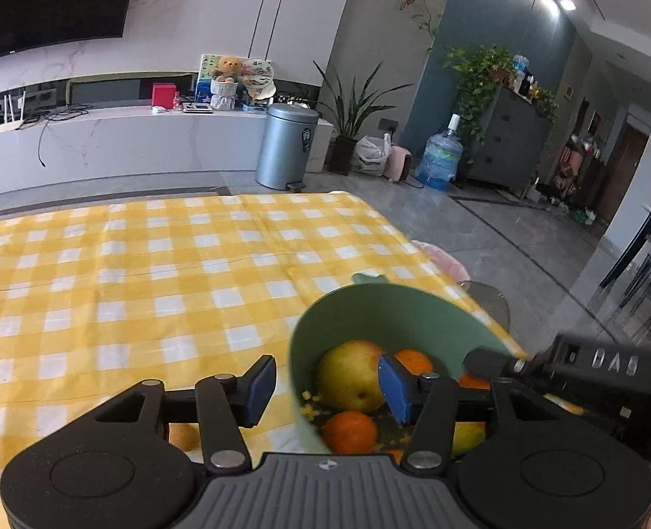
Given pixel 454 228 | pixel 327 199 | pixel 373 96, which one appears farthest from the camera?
pixel 373 96

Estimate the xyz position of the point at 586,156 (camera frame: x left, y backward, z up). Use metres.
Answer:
(-3.589, -3.415, 1.555)

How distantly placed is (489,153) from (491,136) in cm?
16.0

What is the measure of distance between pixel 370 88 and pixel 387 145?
40.1cm

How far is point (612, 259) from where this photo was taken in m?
2.643

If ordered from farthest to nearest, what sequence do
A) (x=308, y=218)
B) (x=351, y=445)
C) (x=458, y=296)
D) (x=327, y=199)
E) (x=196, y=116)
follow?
(x=196, y=116) → (x=327, y=199) → (x=308, y=218) → (x=458, y=296) → (x=351, y=445)

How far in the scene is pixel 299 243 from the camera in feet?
1.496

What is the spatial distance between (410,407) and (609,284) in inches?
118.17

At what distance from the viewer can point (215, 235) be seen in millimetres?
423

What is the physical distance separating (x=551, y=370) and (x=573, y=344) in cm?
1.5

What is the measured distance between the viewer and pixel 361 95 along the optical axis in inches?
72.46

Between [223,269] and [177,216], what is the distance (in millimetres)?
134

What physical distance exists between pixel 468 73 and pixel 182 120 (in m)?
2.033

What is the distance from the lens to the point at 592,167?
11.441 feet

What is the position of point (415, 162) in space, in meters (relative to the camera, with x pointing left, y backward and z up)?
(-0.690, -2.434, 0.786)

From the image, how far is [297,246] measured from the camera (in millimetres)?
449

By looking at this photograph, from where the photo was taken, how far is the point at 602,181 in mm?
3649

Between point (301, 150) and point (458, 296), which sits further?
point (301, 150)

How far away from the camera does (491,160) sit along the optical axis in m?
2.524

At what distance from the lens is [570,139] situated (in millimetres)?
3392

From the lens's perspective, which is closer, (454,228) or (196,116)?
(196,116)

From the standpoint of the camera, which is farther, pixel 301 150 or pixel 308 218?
pixel 301 150

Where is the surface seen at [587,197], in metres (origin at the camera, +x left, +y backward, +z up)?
(-3.823, -3.725, 1.050)
